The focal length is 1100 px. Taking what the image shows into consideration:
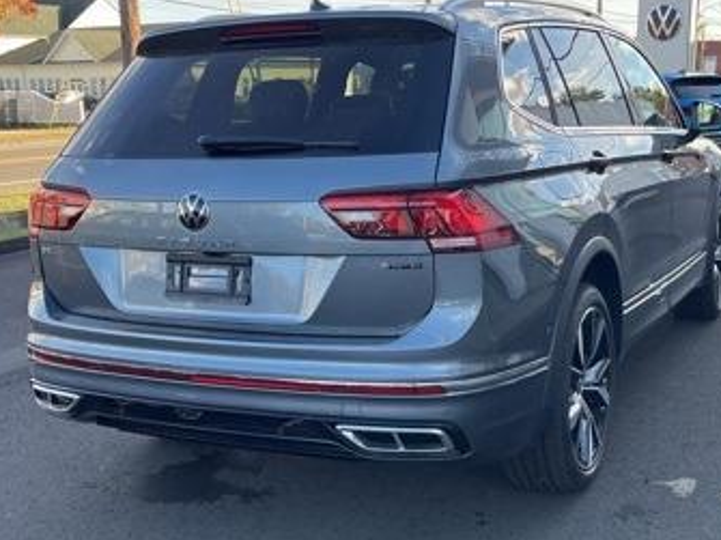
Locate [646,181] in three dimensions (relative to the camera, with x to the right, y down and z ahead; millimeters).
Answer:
(1317, -404, 5061)

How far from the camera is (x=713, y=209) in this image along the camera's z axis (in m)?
6.60

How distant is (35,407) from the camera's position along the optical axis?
18.3 feet

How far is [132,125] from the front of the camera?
401 centimetres

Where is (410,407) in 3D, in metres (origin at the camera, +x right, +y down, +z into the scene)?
(0.15, 0.42, 3.34)

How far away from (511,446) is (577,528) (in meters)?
0.61

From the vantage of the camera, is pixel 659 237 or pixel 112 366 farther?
pixel 659 237

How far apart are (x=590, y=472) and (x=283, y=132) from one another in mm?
1835

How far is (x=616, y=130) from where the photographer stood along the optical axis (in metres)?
4.81

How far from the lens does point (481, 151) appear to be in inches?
138

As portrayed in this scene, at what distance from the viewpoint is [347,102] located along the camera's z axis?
12.2ft

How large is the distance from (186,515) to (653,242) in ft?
8.27

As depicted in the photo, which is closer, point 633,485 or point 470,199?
point 470,199

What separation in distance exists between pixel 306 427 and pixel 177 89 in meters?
1.42

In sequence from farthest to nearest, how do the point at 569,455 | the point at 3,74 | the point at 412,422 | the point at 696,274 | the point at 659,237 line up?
the point at 3,74 → the point at 696,274 → the point at 659,237 → the point at 569,455 → the point at 412,422

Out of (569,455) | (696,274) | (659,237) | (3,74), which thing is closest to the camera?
(569,455)

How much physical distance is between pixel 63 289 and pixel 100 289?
213 mm

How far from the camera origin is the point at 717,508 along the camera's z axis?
4.12 m

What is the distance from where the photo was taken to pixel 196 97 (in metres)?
4.06

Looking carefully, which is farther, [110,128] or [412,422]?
[110,128]

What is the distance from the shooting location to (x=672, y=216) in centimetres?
554

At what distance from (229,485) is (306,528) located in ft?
1.84

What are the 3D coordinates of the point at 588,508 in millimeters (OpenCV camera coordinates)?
(878, 918, 4155)
